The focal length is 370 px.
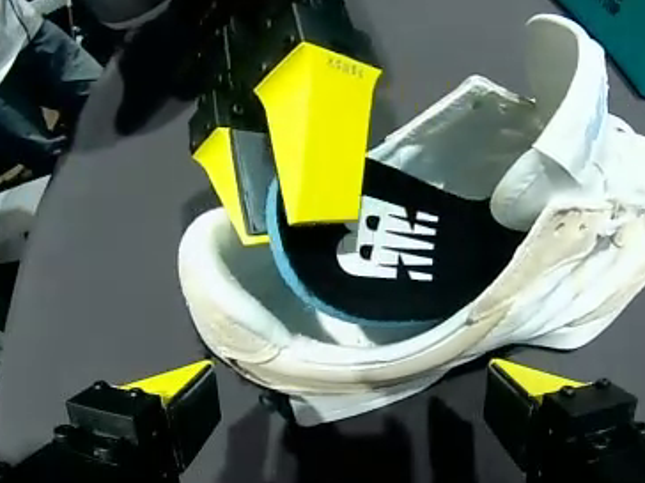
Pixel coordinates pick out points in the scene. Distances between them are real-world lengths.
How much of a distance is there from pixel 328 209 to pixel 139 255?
8.38 inches

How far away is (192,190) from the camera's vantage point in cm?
27.3

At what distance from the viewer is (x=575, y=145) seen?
0.251ft

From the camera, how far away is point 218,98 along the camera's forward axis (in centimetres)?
11.8

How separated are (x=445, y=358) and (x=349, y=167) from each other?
70 mm

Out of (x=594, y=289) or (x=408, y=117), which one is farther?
(x=408, y=117)

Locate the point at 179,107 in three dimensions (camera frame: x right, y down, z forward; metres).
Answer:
(-0.139, -0.128, 0.329)

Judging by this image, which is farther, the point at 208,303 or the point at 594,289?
the point at 594,289

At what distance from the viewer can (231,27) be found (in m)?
0.111

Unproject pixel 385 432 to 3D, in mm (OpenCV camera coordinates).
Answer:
(31, 99, 174)

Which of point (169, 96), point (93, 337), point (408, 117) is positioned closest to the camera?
point (93, 337)

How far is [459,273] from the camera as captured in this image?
13.2cm

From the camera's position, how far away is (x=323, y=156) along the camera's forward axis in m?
0.085

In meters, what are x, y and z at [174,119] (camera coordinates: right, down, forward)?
(-0.140, -0.113, 0.321)

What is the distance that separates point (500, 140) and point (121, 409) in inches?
5.99

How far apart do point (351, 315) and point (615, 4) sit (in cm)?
41.9

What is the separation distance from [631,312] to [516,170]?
17.5cm

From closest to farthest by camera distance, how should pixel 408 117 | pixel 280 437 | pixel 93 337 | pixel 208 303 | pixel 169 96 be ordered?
1. pixel 208 303
2. pixel 280 437
3. pixel 93 337
4. pixel 408 117
5. pixel 169 96

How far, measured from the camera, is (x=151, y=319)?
22.6 cm

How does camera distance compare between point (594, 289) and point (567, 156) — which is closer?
point (567, 156)

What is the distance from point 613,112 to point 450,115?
0.833ft

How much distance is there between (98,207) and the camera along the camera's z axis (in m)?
0.285

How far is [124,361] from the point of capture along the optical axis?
0.215 metres
